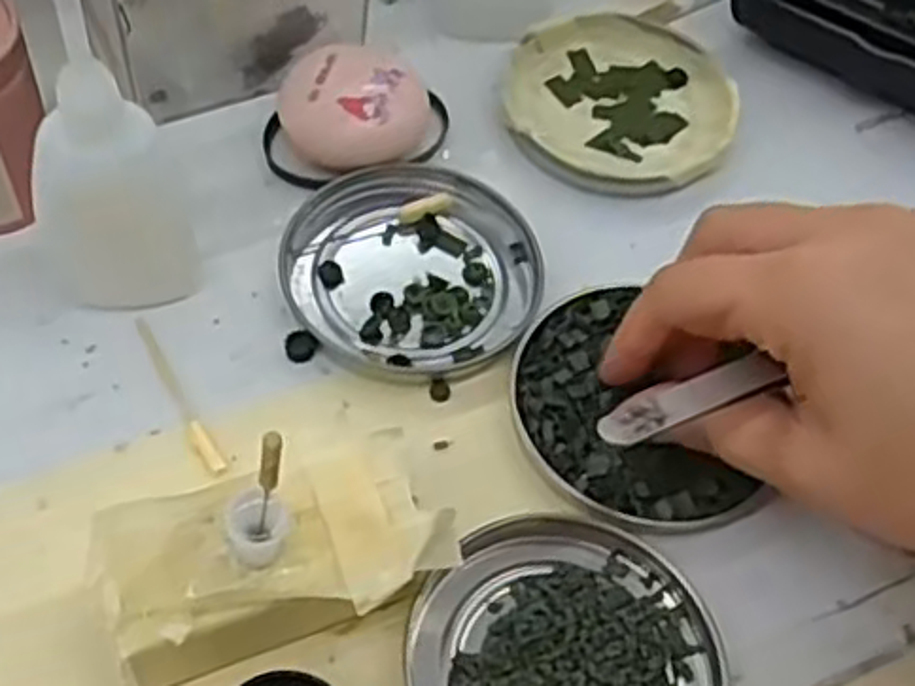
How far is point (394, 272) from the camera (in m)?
0.337
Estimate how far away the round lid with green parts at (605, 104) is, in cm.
38.0
